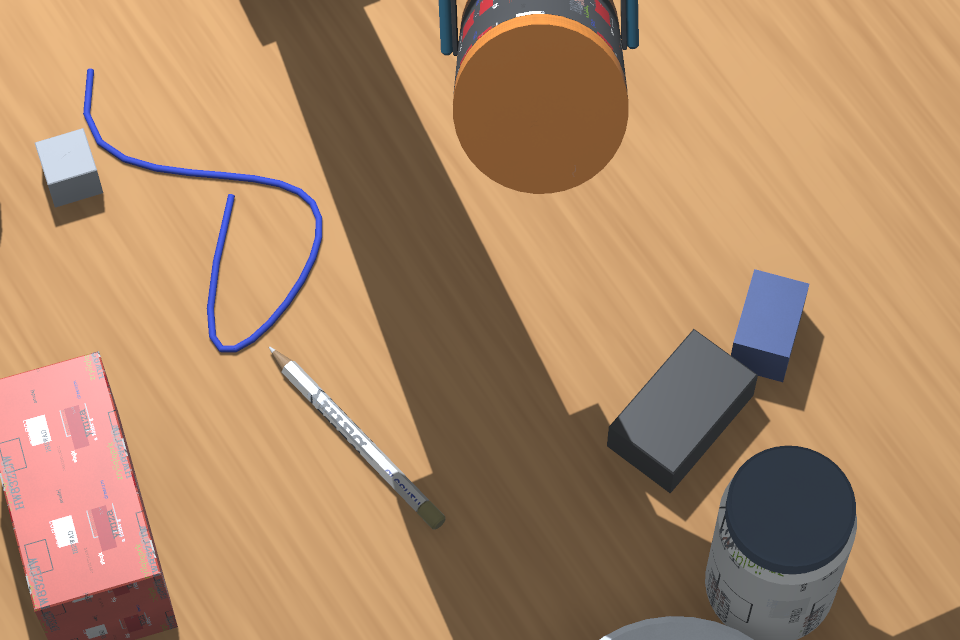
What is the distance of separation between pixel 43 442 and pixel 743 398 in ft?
1.147

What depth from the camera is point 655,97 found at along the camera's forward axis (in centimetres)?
147.3

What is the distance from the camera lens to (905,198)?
1.447 metres

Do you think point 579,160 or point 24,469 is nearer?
point 579,160

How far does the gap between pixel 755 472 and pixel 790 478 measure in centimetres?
1.6

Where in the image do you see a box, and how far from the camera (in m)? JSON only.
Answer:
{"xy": [79, 506], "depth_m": 1.292}

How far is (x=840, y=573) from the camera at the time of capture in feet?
4.215

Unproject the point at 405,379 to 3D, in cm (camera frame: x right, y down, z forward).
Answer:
(-3.8, 3.0, 140.4)

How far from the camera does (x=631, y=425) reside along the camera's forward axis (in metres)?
1.363

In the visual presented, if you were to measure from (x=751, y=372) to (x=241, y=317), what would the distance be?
0.265 m

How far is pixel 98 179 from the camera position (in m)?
1.435

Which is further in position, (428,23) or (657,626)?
(428,23)

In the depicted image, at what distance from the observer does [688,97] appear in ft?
4.831

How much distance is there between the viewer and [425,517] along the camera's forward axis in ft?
4.477

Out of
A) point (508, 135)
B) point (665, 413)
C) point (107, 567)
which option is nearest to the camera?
point (508, 135)

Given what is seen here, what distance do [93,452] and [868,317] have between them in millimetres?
406

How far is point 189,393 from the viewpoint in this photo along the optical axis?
4.597 feet

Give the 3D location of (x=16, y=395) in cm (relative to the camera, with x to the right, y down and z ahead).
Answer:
(-22.2, 3.6, 131.6)
